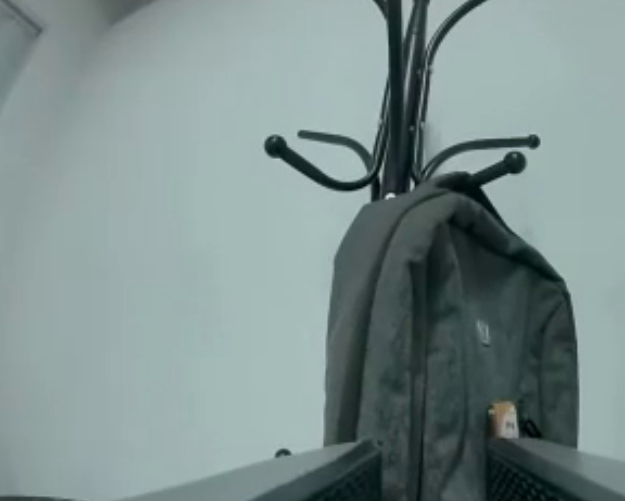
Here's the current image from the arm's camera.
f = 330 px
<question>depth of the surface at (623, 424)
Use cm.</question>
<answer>About 32 centimetres.</answer>
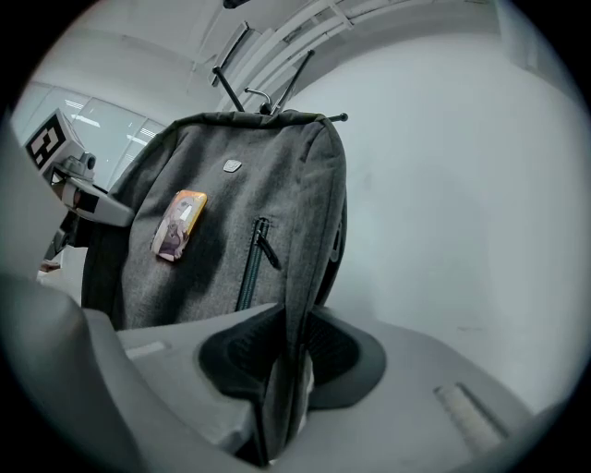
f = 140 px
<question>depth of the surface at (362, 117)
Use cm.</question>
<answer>About 41 centimetres.</answer>
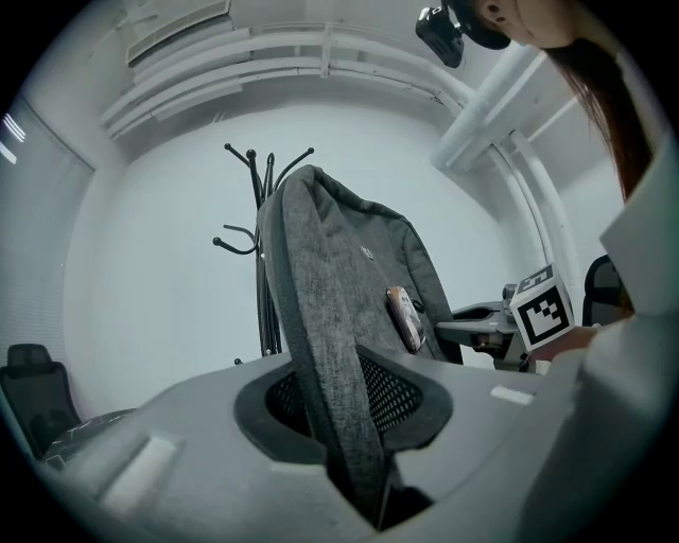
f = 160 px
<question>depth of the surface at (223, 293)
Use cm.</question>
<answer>About 58 centimetres.</answer>
